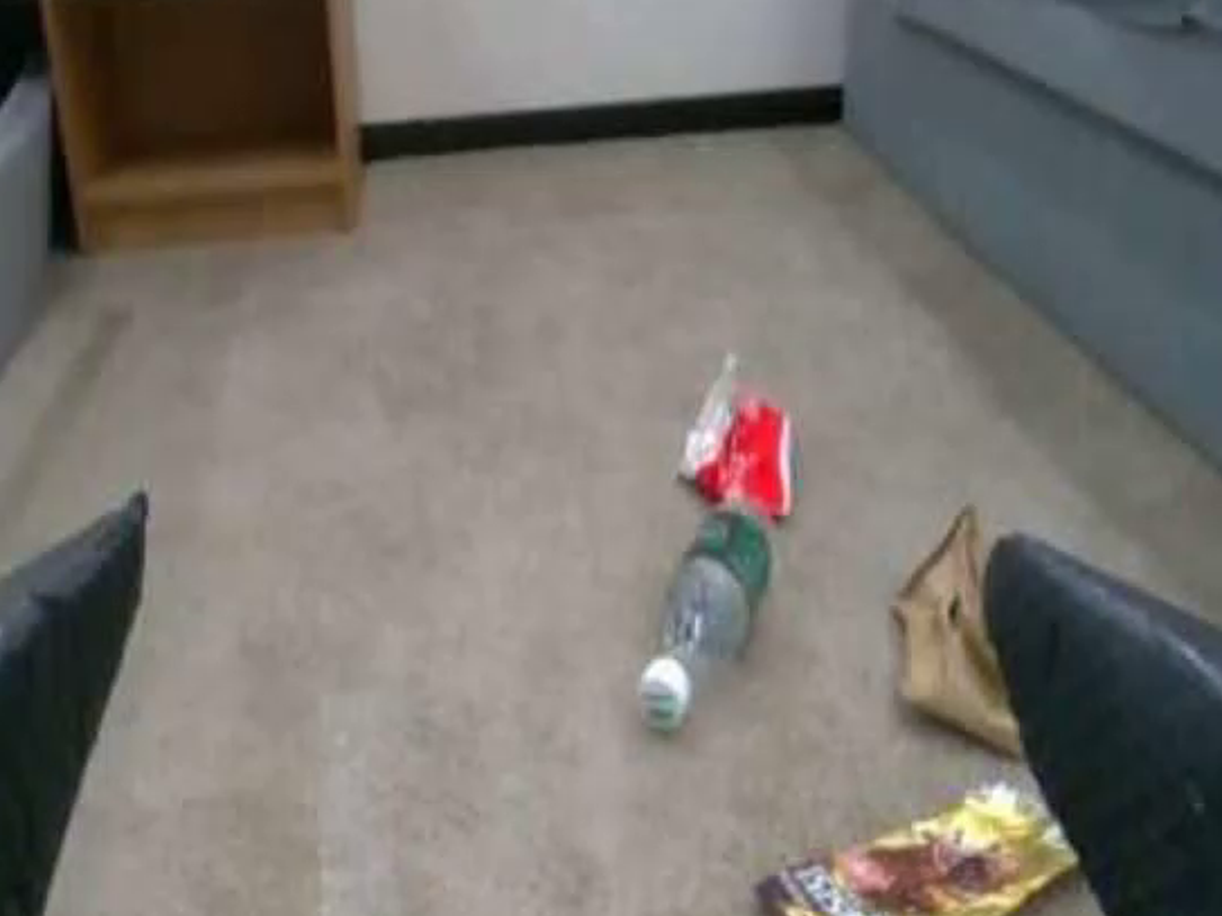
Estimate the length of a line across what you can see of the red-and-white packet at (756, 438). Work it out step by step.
Physical size ≈ 8.7 cm
Edge pixels: (697, 423), (790, 447)
Apparent size = sqrt((790 - 697)^2 + (447 - 423)^2) = 96 px
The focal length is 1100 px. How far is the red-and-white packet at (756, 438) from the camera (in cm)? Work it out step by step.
Depth = focal length * physical size / apparent size = 1100 * 8.7 / 96 = 99.7 cm
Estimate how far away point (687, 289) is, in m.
1.33
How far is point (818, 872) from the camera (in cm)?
61.9
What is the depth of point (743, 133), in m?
1.84
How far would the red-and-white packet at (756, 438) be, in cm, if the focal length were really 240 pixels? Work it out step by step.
Depth = focal length * physical size / apparent size = 240 * 8.7 / 96 = 21.8 cm
